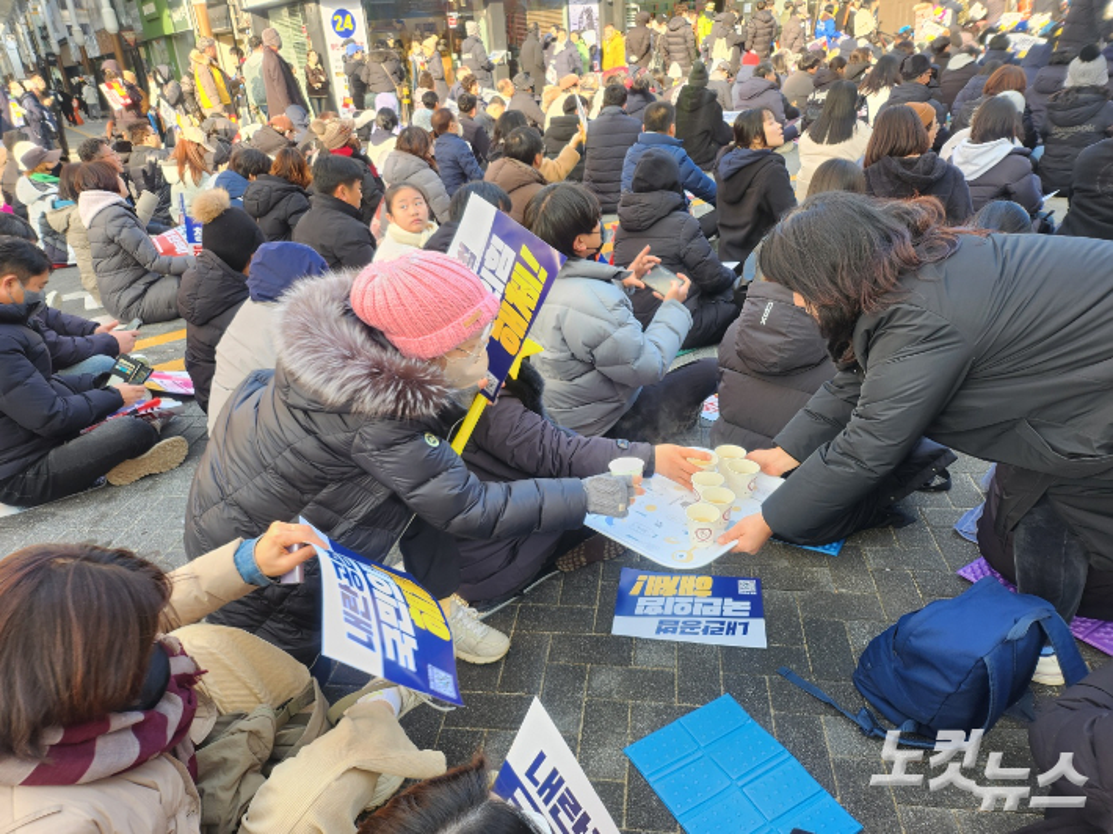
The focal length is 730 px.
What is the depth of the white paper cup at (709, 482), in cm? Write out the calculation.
Endpoints: (691, 482), (724, 482)
Actual span: about 12.2 cm
Span in pixels = 724 - 691 = 33 px
Depth = focal length * actual span / span in pixels = 730 * 12.2 / 33 = 269.9 cm
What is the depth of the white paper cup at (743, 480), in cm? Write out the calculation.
Endpoints: (740, 458), (740, 498)
Actual span: about 15.2 cm
Span in pixels = 498 - 458 = 40 px
Depth = focal length * actual span / span in pixels = 730 * 15.2 / 40 = 277.4 cm
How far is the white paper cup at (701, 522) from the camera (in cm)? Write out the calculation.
Endpoints: (702, 501), (702, 548)
Actual span: about 16.8 cm
Span in pixels = 548 - 501 = 47 px
Depth = focal length * actual span / span in pixels = 730 * 16.8 / 47 = 260.9 cm
